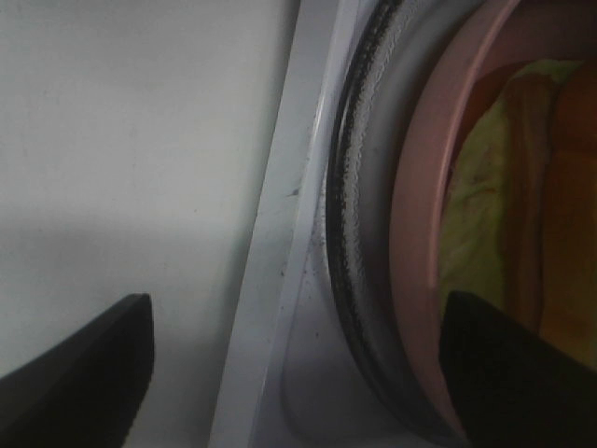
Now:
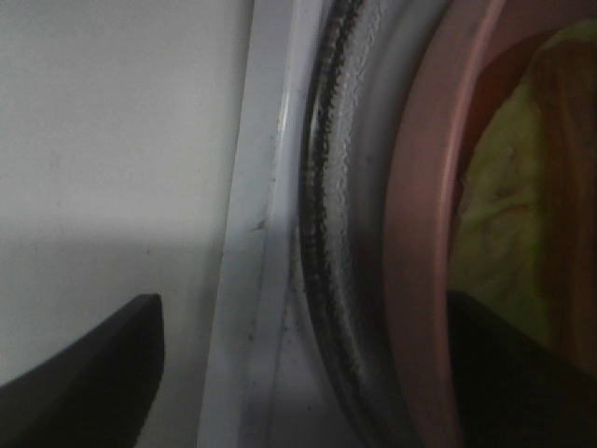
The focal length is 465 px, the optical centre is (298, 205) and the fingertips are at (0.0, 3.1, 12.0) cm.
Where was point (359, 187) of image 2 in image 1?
[367, 169]
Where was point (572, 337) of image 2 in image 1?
[515, 289]
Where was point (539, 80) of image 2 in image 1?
[510, 100]
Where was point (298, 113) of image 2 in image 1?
[330, 110]
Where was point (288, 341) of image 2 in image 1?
[307, 281]
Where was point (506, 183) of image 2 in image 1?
[482, 171]
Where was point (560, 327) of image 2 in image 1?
[507, 281]
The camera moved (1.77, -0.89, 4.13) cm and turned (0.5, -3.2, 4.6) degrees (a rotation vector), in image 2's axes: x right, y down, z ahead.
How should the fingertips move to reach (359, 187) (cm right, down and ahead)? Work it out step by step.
In image 1: (367, 169)
Lens distortion: small
Corrected for the turn = (367, 169) rotated by (-0.5, 3.2, -4.6) degrees = (391, 166)
Shift in x = 391 - 359 = 32 px
Pixels from centre = 391 - 298 = 93 px
Depth = (focal length · move right - pixels from centre · move ahead) / shift = (465 · 1.77 - 93 · 4.13) / 32 = (823.05 - 384.09) / 32 = 438.96 / 32 = 13.7 cm
Right of the camera = (x - centre x) · depth / focal length = (359 - 298) · 13.7 / 465 = 1.8 cm
Down from the camera = (y - centre y) · depth / focal length = (187 - 205) · 13.7 / 465 = -0.5 cm
Offset = (right, down, depth) - fingertips = (1.8, -0.5, 13.7) - (0.0, 3.1, 12.0) = (1.8, -3.6, 1.7) cm
If I closed now, would that point be between the fingertips? no
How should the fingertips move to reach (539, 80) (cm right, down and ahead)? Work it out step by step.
In image 1: (510, 100)
Lens distortion: small
Corrected for the turn = (510, 100) rotated by (-0.5, 3.2, -4.6) degrees = (532, 83)
Shift in x = 532 - 539 = -7 px, too small to triangulate
Estimated depth ≈ 13.8 cm
Right of the camera = (x - centre x) · depth / focal length = (539 - 298) · 13.8 / 465 = 7.2 cm
Down from the camera = (y - centre y) · depth / focal length = (80 - 205) · 13.8 / 465 = -3.7 cm
Offset = (right, down, depth) - fingertips = (7.2, -3.7, 13.8) - (0.0, 3.1, 12.0) = (7.2, -6.8, 1.8) cm
If I closed now, would that point be between the fingertips? no
